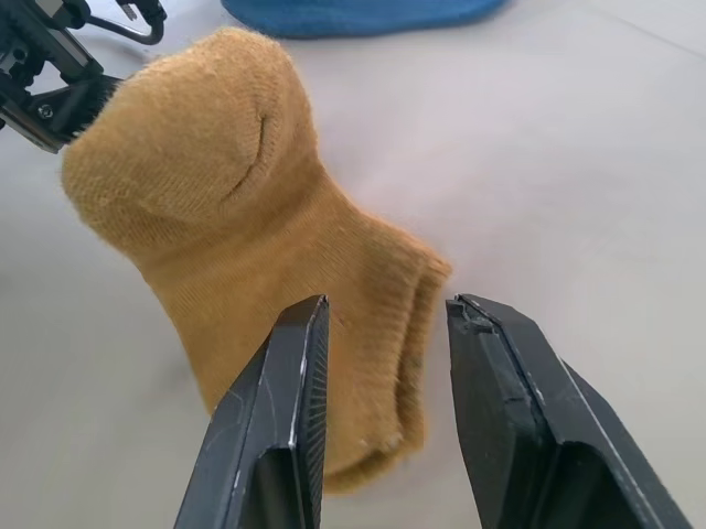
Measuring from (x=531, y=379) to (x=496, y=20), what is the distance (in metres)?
0.256

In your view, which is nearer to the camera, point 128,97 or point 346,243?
point 128,97

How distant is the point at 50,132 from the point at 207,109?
0.102 metres

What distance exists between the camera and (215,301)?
0.429 feet

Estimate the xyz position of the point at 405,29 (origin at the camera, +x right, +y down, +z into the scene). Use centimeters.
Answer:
(3.4, -13.7, 25.1)

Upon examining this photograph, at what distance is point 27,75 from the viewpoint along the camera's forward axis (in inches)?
5.95

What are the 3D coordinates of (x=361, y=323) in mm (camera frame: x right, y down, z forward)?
(4, 17, 128)

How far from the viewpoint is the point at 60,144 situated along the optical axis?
16.1 centimetres

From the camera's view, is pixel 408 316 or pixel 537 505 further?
pixel 408 316

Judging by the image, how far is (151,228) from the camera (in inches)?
4.06

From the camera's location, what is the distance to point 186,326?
5.17 inches

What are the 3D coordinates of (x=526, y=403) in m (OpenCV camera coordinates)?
(0.025, 0.020, 0.062)

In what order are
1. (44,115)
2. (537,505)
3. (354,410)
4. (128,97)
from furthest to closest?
(44,115) → (354,410) → (128,97) → (537,505)

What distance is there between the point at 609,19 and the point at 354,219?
22.8 centimetres

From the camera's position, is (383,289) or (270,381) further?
(383,289)

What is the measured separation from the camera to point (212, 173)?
0.326 feet

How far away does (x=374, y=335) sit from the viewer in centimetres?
12.5

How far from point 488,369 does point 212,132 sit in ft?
0.242

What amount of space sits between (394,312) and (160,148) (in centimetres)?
7.5

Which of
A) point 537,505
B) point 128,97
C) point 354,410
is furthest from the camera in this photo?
point 354,410

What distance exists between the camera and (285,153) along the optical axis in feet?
0.405

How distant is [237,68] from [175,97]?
17 millimetres

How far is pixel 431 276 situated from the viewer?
131 mm
